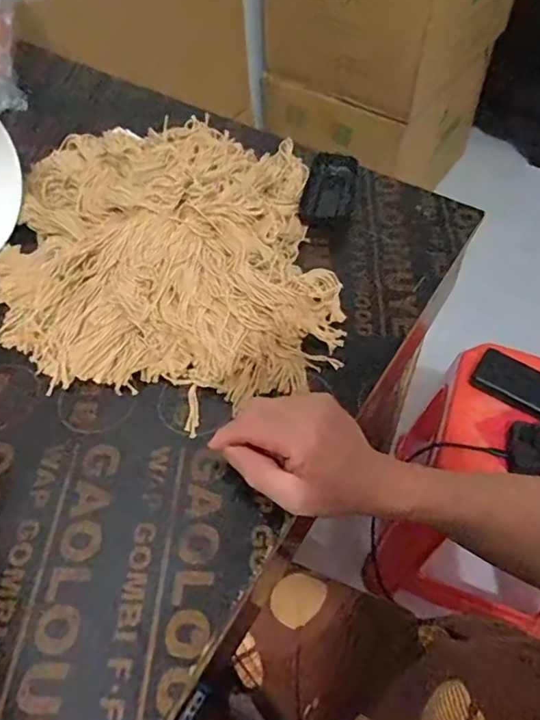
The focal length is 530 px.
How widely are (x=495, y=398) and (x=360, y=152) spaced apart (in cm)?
108.5

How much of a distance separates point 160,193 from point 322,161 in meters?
0.193

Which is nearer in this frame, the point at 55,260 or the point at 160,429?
the point at 160,429

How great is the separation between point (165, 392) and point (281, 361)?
101 mm

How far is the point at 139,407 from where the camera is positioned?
44.2cm

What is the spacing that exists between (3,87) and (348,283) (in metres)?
0.522

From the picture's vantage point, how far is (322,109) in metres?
1.399

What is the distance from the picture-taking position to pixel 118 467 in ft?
1.352

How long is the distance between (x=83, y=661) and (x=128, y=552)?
6.6 cm

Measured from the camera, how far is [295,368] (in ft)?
1.474

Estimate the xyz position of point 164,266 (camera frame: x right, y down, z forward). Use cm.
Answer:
(-9.5, -8.5, 47.6)

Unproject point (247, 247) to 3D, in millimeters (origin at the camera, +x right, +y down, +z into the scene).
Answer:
(-20, -104, 483)

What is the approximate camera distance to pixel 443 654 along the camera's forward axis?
0.500 meters

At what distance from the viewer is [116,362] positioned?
45.9cm

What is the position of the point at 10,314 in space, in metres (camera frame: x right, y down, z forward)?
(-0.239, -0.043, 0.494)

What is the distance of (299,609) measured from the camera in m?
0.552

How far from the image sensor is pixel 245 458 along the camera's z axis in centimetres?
37.0

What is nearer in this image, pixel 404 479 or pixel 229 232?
pixel 404 479

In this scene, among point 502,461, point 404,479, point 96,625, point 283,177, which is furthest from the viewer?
point 502,461

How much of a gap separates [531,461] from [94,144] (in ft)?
2.325

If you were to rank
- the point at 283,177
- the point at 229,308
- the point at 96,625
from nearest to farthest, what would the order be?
the point at 96,625 < the point at 229,308 < the point at 283,177

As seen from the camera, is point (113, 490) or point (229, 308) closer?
point (113, 490)

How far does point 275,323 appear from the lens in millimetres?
455
